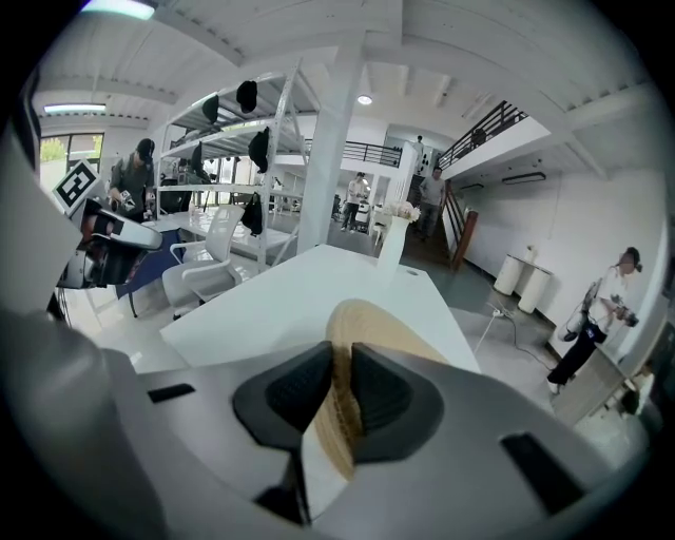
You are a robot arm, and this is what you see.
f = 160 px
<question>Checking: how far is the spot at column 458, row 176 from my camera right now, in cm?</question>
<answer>approximately 337.6 centimeters</answer>
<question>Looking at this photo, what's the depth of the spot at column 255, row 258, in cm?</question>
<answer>approximately 177.1 centimeters</answer>
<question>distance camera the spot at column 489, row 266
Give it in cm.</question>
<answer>approximately 286.7 centimeters</answer>
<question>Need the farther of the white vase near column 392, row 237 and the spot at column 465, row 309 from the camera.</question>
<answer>the spot at column 465, row 309</answer>
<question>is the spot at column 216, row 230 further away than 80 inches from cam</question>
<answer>no</answer>
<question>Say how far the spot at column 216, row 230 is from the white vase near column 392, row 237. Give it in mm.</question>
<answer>approximately 1098 millimeters</answer>
